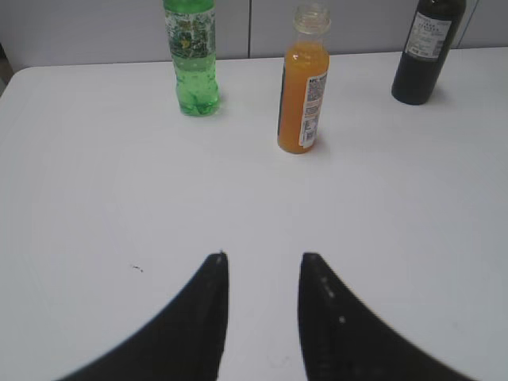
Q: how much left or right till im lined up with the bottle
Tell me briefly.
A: Maybe 5.0 cm to the right.
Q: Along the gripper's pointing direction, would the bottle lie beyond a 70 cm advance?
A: no
